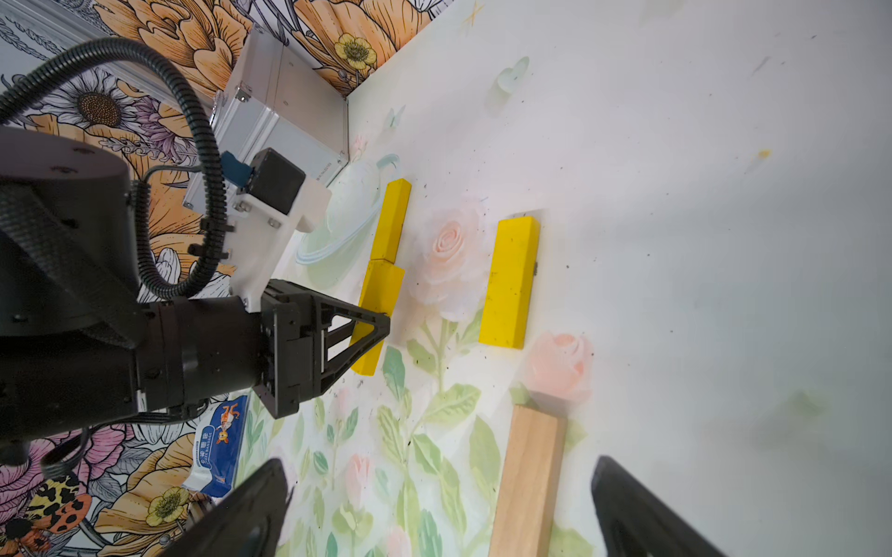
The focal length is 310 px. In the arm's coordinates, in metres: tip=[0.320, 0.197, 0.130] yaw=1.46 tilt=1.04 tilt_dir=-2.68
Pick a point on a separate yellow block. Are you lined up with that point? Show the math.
Separate yellow block: at (382, 283)
Where the gripper would land if lowered straight down: (585, 443)
Gap right in the picture ≈ -0.152 m
Gap up in the picture ≈ 0.119 m
Picture right, in the arm's axes = (cos(yaw), sin(yaw)) = (cos(1.46), sin(1.46)) = (0.111, 0.994)
Picture up, in the arm's axes = (-sin(yaw), cos(yaw)) = (-0.994, 0.111)
Move = gap right × picture right + gap up × picture up = -0.152 × (0.111, 0.994) + 0.119 × (-0.994, 0.111) = (-0.135, -0.138) m
New position = tip + move = (0.320, 0.197) + (-0.135, -0.138) = (0.185, 0.059) m
Length of the move = √((-0.135)² + (-0.138)²) = 0.193 m
Lined up (within 0.02 m)? 0.193 ≥ 0.02, so no
